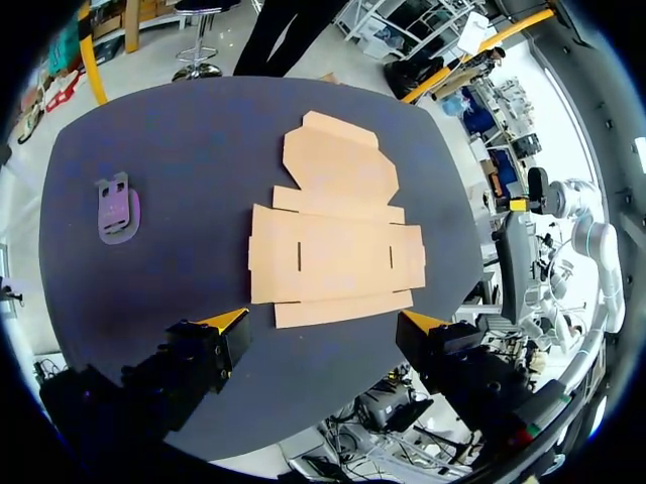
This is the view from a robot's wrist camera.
When the box blank at 337,237 and pixel 444,280 are compared by distance to the camera, the closer is the box blank at 337,237.
The estimated distance from the box blank at 337,237 to pixel 448,246 is 37.0 centimetres.
Depth-wise, of pixel 338,77 and pixel 446,140, the nearer is pixel 338,77.
